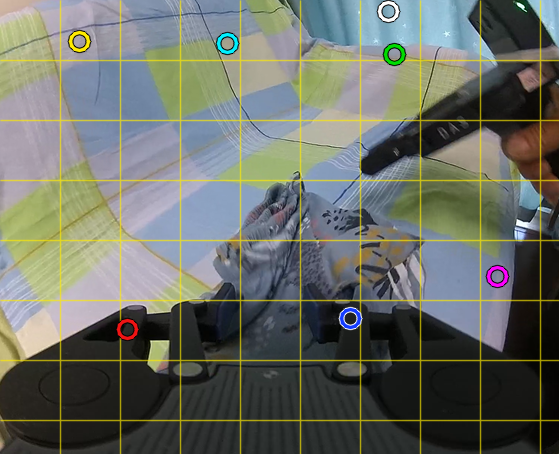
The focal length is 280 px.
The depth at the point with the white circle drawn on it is five hundred sixty-seven millimetres.
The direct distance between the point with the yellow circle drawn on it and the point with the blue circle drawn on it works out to four hundred ninety-eight millimetres.
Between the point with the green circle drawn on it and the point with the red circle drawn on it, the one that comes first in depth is the point with the red circle drawn on it.
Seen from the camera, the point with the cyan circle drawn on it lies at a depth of five hundred four millimetres.
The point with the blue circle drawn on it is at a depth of eighty-seven millimetres.
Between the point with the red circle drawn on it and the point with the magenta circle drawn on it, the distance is two hundred seventy-eight millimetres.
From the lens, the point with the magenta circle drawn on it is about one hundred ninety-eight millimetres away.
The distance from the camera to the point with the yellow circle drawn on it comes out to two hundred seventy-six millimetres.
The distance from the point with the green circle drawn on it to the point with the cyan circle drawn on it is three hundred seventy-two millimetres.
